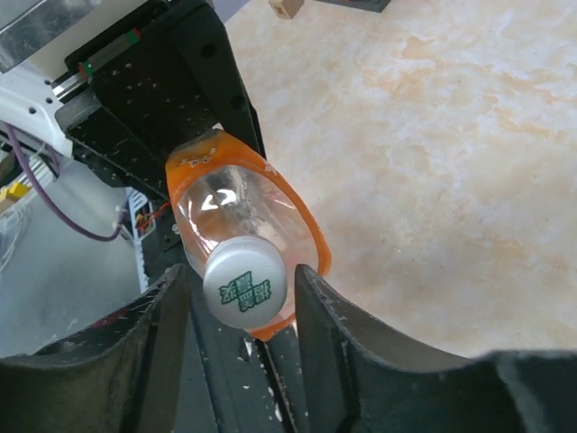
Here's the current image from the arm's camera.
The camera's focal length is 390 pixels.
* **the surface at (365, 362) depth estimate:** 7.1cm
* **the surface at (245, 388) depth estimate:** 34.8cm
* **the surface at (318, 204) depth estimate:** 39.5cm
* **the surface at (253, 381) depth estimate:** 34.8cm
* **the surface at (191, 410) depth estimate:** 36.1cm
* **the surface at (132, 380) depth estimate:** 8.0cm
